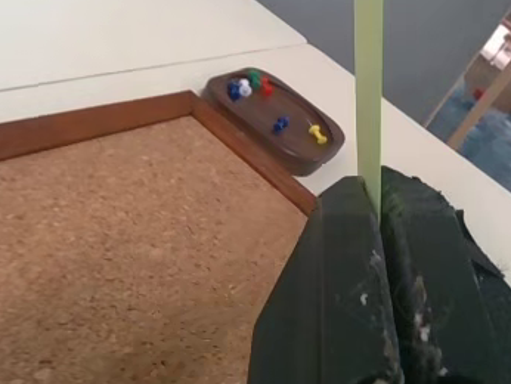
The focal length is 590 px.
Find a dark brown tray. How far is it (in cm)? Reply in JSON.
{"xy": [256, 133], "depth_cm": 36.0}
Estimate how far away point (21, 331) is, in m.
0.17
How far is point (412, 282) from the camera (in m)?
0.07
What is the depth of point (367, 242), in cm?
7.0
